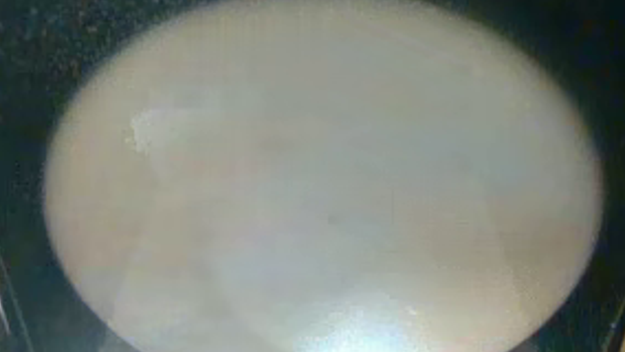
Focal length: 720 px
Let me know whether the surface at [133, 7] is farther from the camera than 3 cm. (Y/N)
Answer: Y
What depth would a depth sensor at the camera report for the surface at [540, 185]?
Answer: Estimated at 7.0 cm.
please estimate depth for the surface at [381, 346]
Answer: Depth: 8.3 cm.
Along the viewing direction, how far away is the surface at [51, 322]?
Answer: The camera is 8.2 cm from the surface at [51, 322].
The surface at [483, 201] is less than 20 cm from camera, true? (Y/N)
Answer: Y
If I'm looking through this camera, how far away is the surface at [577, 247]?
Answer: Close to 7.5 cm.
